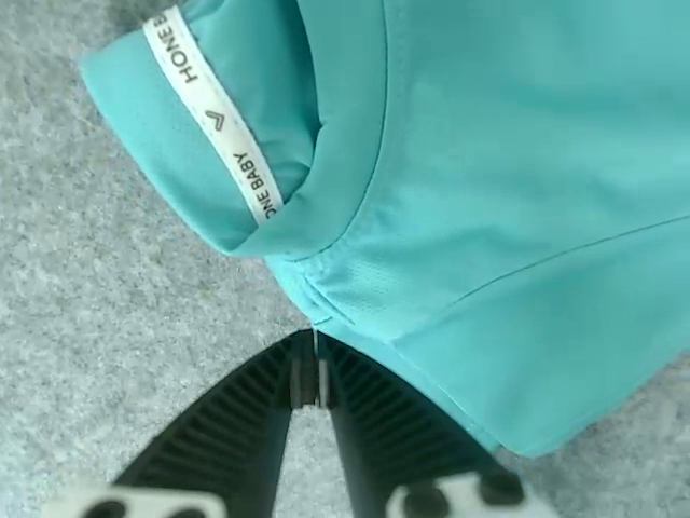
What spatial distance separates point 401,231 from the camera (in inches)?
5.60

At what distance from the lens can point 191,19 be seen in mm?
125

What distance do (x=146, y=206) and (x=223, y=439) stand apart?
0.094 meters

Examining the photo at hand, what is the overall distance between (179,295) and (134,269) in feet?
0.057

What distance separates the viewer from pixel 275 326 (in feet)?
0.590

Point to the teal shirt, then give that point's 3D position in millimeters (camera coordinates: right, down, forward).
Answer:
[486,182], at (41, -22, 141)

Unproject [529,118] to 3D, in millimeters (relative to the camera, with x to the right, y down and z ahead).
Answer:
(55, -42, 145)

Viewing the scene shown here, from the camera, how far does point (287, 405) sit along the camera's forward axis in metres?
0.113

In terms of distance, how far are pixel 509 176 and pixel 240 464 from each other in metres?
0.105

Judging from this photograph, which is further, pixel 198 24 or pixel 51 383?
pixel 51 383

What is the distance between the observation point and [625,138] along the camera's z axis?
14.8cm

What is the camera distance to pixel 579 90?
0.145 meters

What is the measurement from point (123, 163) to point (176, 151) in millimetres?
28

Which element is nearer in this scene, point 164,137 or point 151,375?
point 164,137

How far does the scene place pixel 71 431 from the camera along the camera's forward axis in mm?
197

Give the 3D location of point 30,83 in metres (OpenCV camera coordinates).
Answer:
(-0.092, -0.052, 0.143)

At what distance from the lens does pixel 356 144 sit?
0.134 meters

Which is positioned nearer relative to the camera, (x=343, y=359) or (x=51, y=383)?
(x=343, y=359)
